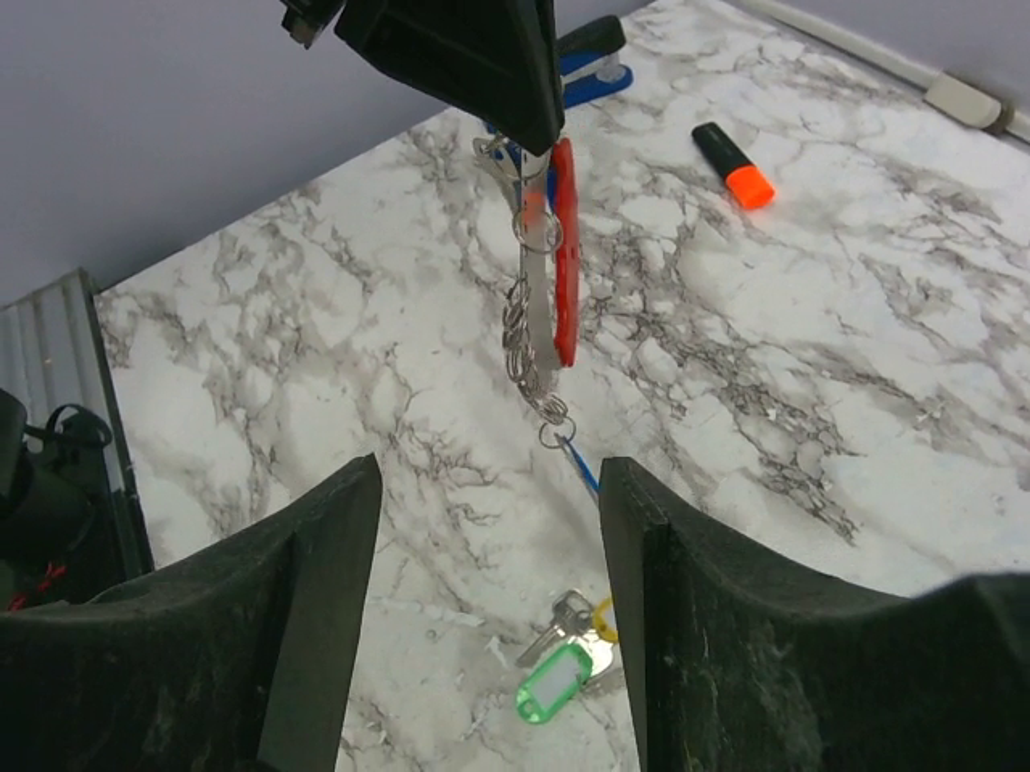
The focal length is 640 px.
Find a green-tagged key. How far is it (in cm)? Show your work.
Location: (552, 684)
Edge pixels: (520, 716), (585, 651)
Size in pixels = sqrt((585 - 520)**2 + (716 - 651)**2) = 92 px
Actual size ~ 4.8 cm
Distance = focal length * actual size / size in pixels = 640 * 4.8 / 92 = 33.4 cm
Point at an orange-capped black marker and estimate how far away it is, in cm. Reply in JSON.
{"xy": [749, 185], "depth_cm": 49.4}
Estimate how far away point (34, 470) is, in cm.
41.5
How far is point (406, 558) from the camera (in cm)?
39.8
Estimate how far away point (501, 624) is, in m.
0.365
